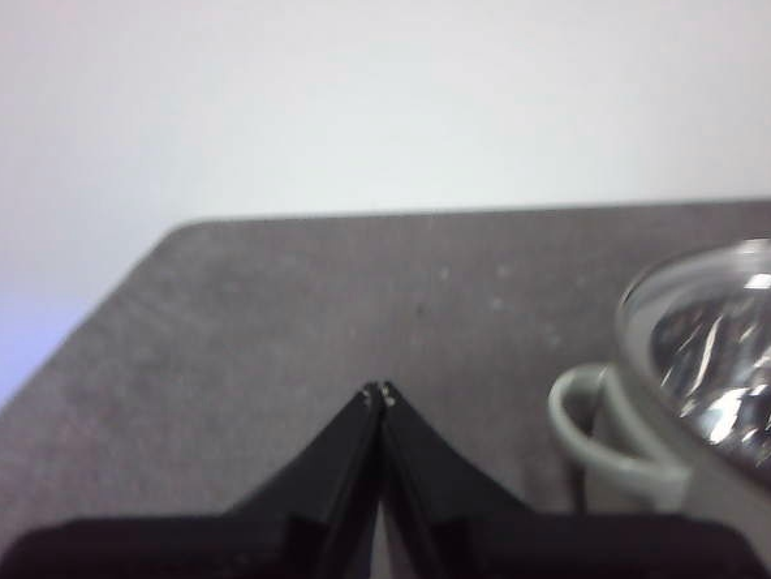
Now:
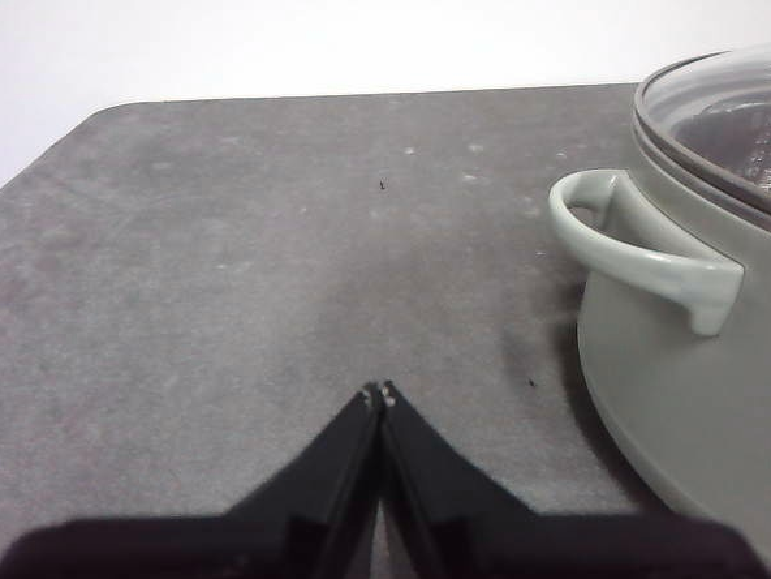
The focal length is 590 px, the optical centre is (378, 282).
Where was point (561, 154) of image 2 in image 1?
[581, 280]
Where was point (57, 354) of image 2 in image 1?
[153, 473]
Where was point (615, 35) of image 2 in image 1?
[632, 163]
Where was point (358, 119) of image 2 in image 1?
[399, 239]
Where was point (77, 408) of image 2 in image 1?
hidden
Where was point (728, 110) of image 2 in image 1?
[704, 298]
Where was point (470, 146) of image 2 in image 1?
[499, 270]
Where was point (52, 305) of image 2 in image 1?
[146, 426]
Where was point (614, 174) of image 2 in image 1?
[603, 367]
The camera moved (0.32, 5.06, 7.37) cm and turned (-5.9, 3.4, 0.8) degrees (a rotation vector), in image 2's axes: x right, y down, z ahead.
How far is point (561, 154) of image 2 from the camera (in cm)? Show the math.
Match in image 1: (581, 280)
Lens distortion: small
With the camera's turn undone = (581, 280) rotated by (5.9, -3.4, -0.8) degrees = (543, 217)
Shift in y = 217 − 154 = 63 px
Pixels from centre = 217 − 282 = -65 px
Depth = (focal length × move down − pixels from centre × move ahead) ÷ shift = (590 × 5.06 − (-65) × 7.37) ÷ 63 = (2985.4 − (-479.05)) ÷ 63 = 3464.45 ÷ 63 = 55.0 cm
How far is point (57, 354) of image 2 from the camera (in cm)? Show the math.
Match in image 1: (153, 473)
Lens distortion: small
With the camera's turn undone = (153, 473) rotated by (5.9, -3.4, -0.8) degrees = (121, 415)
Shift in x = 121 − 57 = 64 px
Pixels from centre = 121 − 378 = -257 px
Depth = (focal length × move right − pixels from centre × move ahead) ÷ shift = (590 × 0.32 − (-257) × 7.37) ÷ 64 = (188.8 − (-1894.09)) ÷ 64 = 2082.89 ÷ 64 = 32.5 cm
